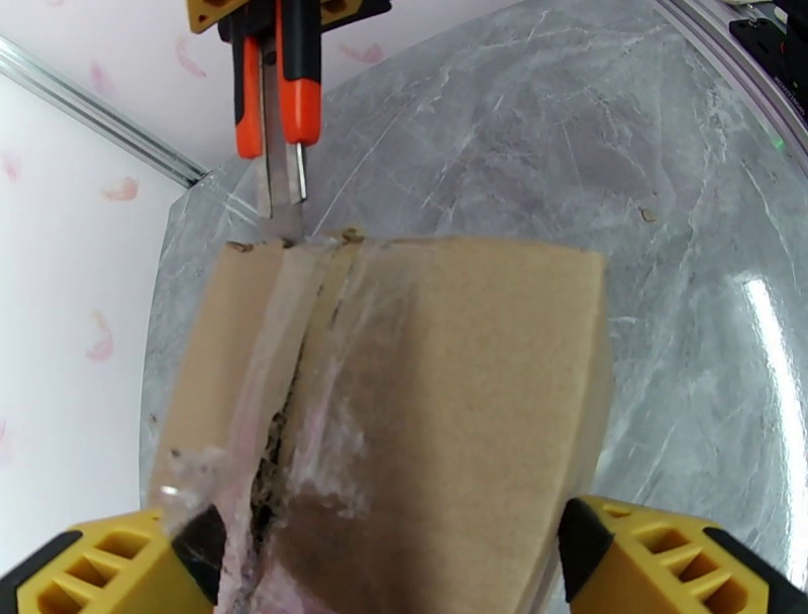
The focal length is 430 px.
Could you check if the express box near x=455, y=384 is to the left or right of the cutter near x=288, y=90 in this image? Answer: right
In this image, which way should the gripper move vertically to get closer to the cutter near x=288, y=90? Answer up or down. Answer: up
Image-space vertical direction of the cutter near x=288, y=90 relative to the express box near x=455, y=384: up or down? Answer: up
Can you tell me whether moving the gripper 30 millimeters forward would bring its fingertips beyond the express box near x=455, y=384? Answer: yes
